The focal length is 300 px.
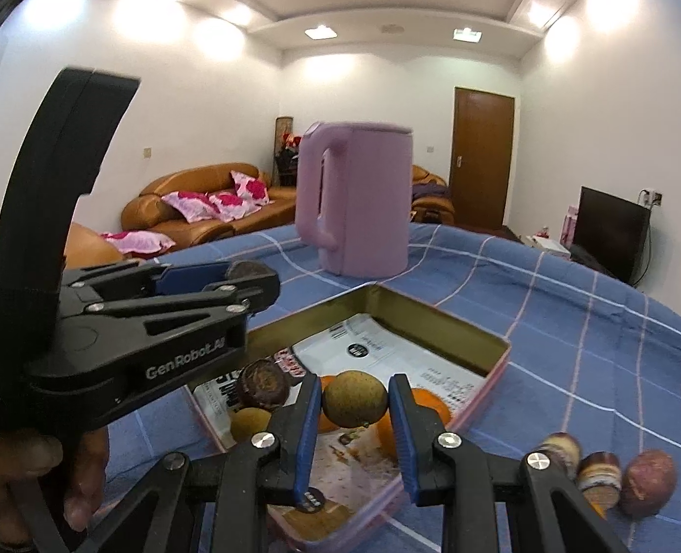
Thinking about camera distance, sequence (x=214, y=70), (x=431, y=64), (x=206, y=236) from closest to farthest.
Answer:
(x=206, y=236)
(x=214, y=70)
(x=431, y=64)

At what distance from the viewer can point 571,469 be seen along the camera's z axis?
0.11m

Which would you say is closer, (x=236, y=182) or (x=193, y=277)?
(x=193, y=277)

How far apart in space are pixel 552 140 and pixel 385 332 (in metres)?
3.29

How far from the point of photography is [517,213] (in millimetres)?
3484

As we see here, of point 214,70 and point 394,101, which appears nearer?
point 214,70

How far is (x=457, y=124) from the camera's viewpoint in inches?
142.69

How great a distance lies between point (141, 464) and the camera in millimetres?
136

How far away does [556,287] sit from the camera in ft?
1.05

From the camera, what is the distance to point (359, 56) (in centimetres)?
358.4

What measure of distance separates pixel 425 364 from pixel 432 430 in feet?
0.57

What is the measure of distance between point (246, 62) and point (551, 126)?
3770mm

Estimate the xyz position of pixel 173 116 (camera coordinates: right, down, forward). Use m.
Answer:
(-1.677, -1.655, 2.377)

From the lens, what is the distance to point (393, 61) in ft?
11.47

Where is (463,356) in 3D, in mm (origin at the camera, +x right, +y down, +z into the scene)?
(105, 67, 234)

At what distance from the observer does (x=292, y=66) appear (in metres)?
3.86

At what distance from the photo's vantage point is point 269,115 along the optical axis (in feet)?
13.09

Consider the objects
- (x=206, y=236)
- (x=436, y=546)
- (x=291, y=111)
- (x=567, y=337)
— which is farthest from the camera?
(x=291, y=111)

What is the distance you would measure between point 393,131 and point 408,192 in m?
0.09

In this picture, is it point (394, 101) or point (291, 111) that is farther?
point (291, 111)

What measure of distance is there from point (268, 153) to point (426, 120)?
233.8 centimetres

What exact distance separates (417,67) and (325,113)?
1.53 m

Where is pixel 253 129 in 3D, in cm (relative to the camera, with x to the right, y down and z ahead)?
(-121.1, -205.0, 369.4)
